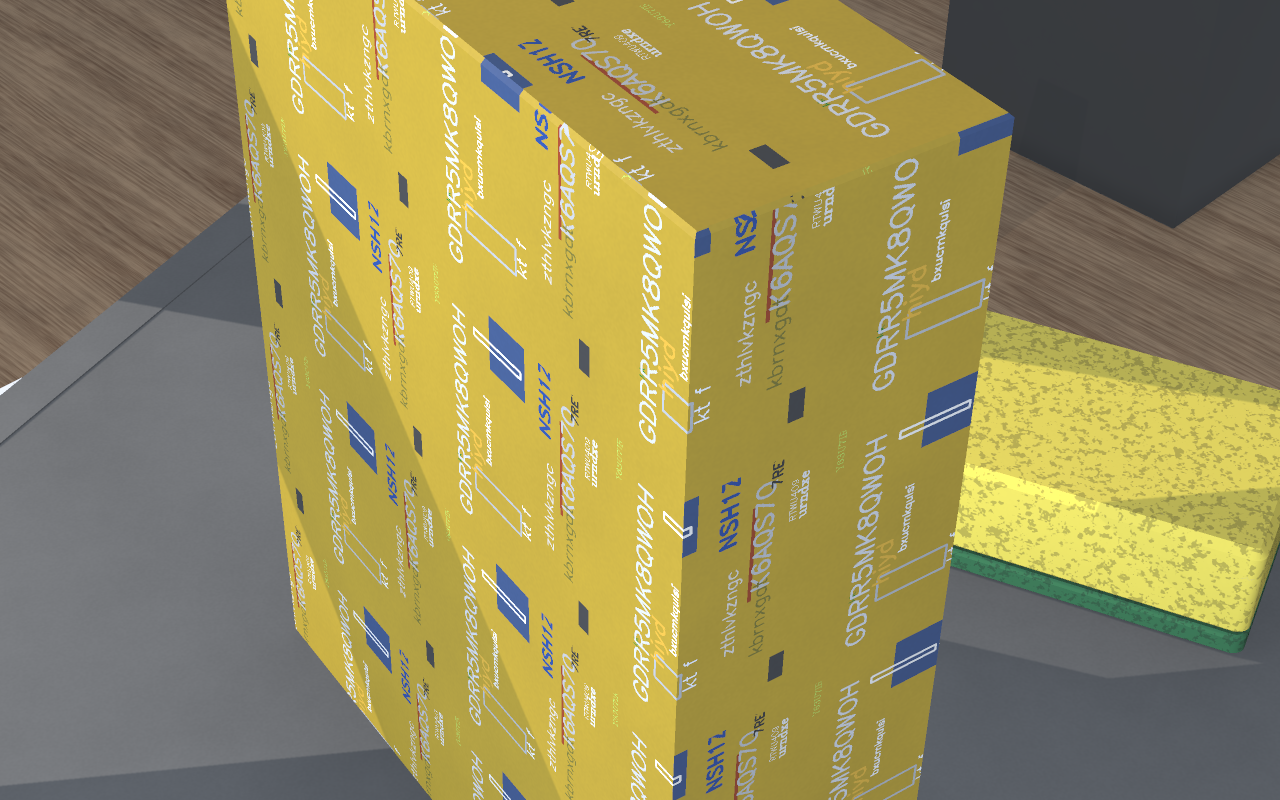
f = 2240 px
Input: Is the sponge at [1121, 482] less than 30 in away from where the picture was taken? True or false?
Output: true
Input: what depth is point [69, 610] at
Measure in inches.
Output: 20.8
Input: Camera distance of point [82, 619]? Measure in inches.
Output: 20.7
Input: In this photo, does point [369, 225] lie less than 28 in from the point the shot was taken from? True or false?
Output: true
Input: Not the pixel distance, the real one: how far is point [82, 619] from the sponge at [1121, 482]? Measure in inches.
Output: 9.7
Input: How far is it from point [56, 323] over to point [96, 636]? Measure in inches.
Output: 87.2
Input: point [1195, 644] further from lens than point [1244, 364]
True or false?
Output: false
